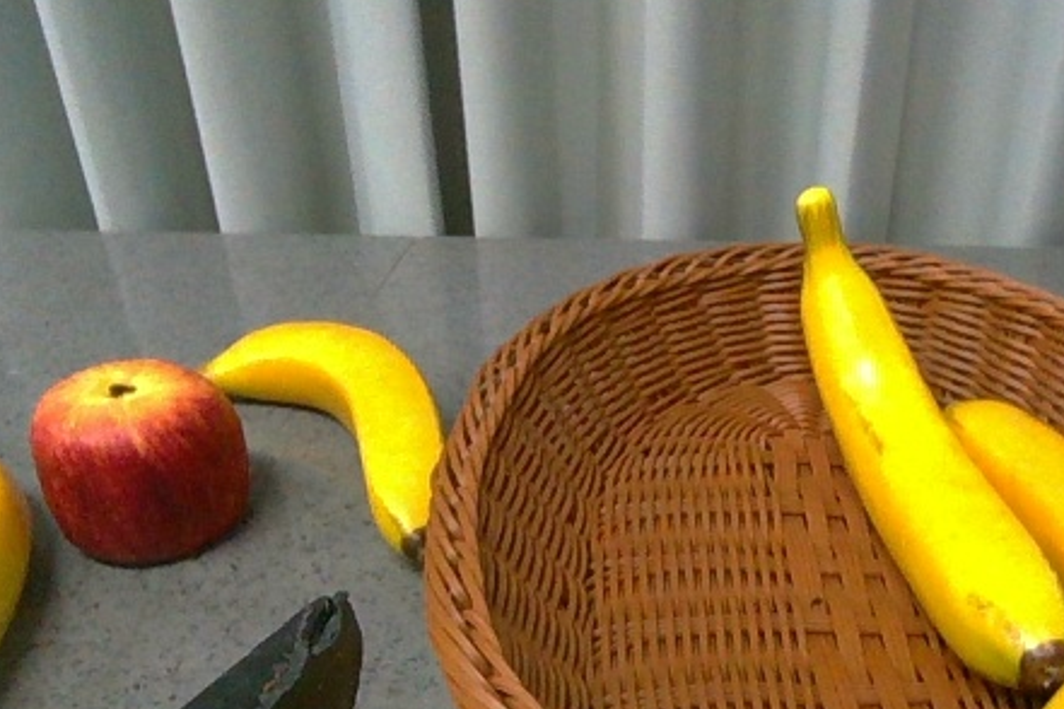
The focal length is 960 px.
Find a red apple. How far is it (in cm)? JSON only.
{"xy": [138, 447], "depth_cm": 32.4}
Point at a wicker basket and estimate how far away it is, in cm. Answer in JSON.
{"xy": [691, 652], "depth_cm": 29.8}
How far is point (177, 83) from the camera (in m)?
0.64
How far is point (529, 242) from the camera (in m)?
0.64
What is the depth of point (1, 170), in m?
0.65
